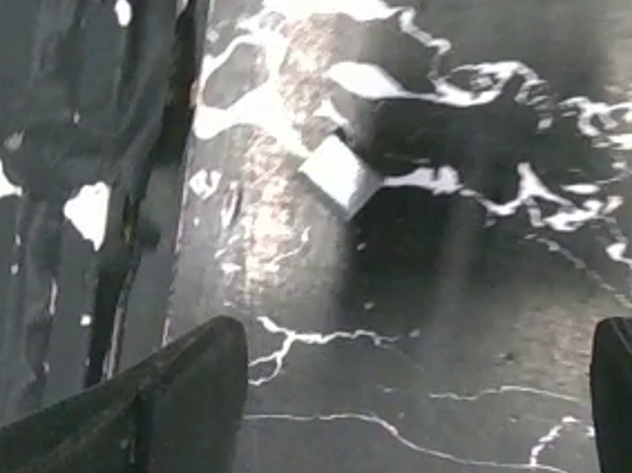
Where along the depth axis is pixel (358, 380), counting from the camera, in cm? 20.6 cm
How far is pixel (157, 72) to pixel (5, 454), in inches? 4.8 in
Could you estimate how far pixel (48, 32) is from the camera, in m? 0.200 m
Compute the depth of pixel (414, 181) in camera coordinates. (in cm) 19.1 cm
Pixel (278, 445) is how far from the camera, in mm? 214 mm
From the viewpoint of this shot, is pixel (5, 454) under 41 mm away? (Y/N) N
